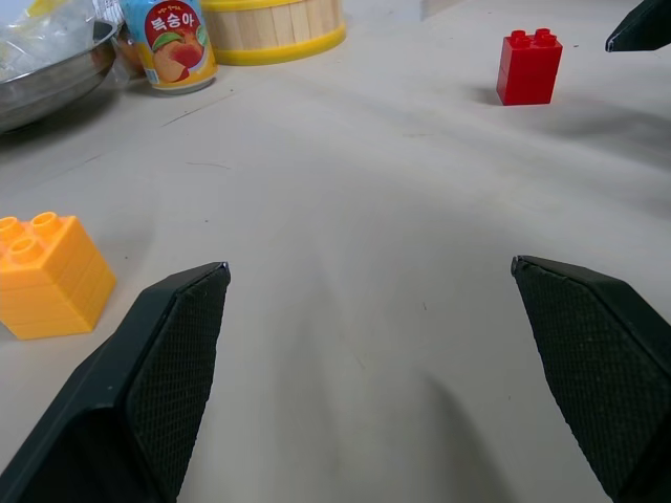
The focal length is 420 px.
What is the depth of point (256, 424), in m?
0.125
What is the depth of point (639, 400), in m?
0.061
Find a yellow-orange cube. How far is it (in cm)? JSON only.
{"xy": [47, 276], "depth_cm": 14.5}
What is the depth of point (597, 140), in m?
0.236
